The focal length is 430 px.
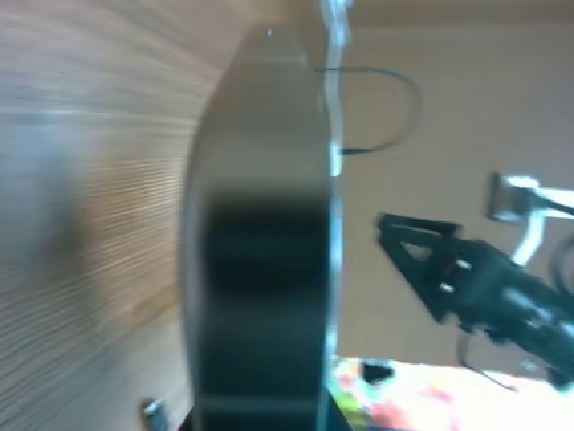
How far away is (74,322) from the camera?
0.177 meters

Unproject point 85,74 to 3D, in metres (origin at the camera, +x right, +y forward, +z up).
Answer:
(-0.083, 0.175, 0.058)

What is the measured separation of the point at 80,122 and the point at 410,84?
0.890m

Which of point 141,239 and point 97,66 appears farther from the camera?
point 141,239

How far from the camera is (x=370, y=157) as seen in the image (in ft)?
3.256

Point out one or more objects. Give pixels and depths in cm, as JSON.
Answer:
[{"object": "phone", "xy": [260, 251], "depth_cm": 4.9}]

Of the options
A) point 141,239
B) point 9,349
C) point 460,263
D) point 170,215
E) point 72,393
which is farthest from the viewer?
point 460,263

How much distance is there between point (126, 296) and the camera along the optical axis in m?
0.214

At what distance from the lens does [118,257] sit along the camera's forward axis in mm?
205

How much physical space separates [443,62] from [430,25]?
3.26 inches

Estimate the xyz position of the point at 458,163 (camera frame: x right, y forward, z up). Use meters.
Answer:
(0.375, 0.959, 0.113)

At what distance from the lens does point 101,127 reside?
0.187 m

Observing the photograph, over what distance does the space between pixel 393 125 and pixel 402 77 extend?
0.103 m

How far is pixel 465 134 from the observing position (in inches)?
37.30

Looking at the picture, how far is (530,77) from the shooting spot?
0.909 m

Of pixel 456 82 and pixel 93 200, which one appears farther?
pixel 456 82

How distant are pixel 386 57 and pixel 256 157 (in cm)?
98.9

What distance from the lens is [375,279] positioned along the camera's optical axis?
102.8 cm
